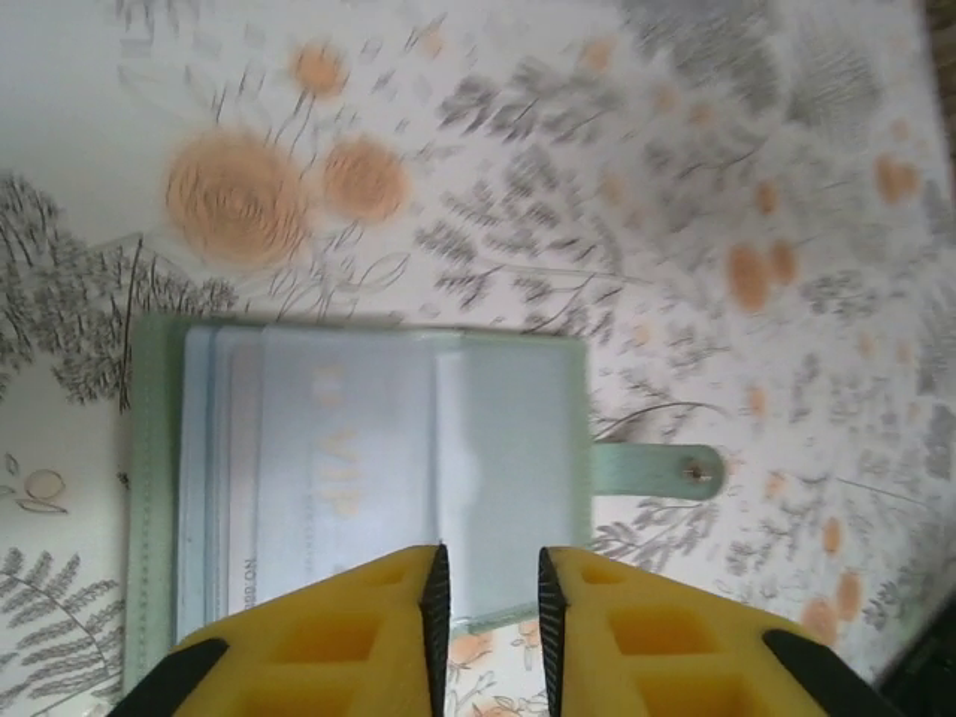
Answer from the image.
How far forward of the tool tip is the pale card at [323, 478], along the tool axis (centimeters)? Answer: 6.7 centimeters
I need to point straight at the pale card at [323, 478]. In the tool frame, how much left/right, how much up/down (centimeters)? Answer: 4.8 centimeters left and 3.3 centimeters down
